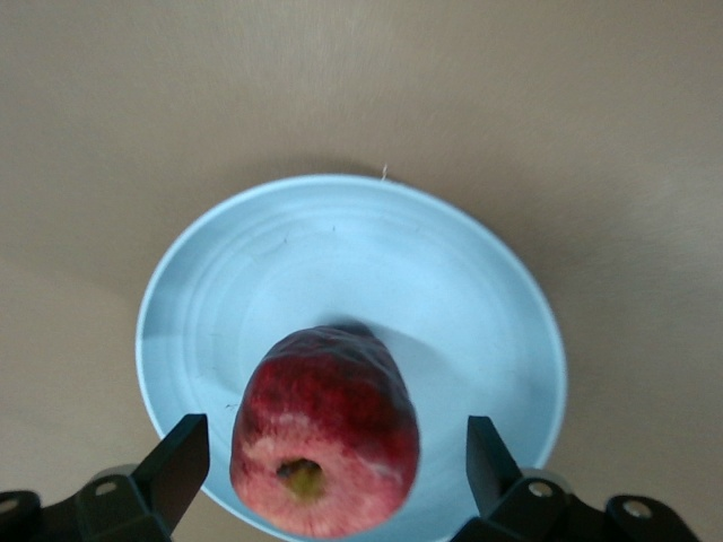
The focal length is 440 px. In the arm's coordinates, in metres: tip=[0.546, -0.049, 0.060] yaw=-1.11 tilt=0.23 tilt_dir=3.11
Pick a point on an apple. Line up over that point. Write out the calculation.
Apple: pixel (324, 448)
Where the gripper would land: (337, 441)
Gap right in the picture ≈ 0.000 m
Gap up in the picture ≈ 0.013 m
Picture right, in the arm's axes = (cos(yaw), sin(yaw)) = (cos(-1.11), sin(-1.11)) = (0.445, -0.896)
Picture up, in the arm's axes = (-sin(yaw), cos(yaw)) = (0.896, 0.445)
Move = gap right * picture right + gap up * picture up = 0.000 * (0.445, -0.896) + 0.013 * (0.896, 0.445) = (0.012, 0.006) m
Goal = tip + move = (0.546, -0.049) + (0.012, 0.006) = (0.558, -0.043) m
Distance to move = sqrt(0.012^2 + 0.006^2) = 0.013 m
Lined up before the move (within 0.02 m)? 0.013 < 0.02, so yes
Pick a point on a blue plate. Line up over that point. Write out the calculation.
Blue plate: pixel (299, 253)
Where the gripper would land: (337, 441)
Gap right in the picture ≈ -0.024 m
Gap up in the picture ≈ 0.060 m
Picture right, in the arm's axes = (cos(yaw), sin(yaw)) = (cos(-1.11), sin(-1.11)) = (0.445, -0.896)
Picture up, in the arm's axes = (-sin(yaw), cos(yaw)) = (0.896, 0.445)
Move = gap right * picture right + gap up * picture up = -0.024 * (0.445, -0.896) + 0.060 * (0.896, 0.445) = (0.043, 0.048) m
Goal = tip + move = (0.546, -0.049) + (0.043, 0.048) = (0.589, -0.001) m
Distance to move = sqrt(0.043^2 + 0.048^2) = 0.064 m
Lined up before the move (within 0.02 m)? 0.064 >= 0.02, so no
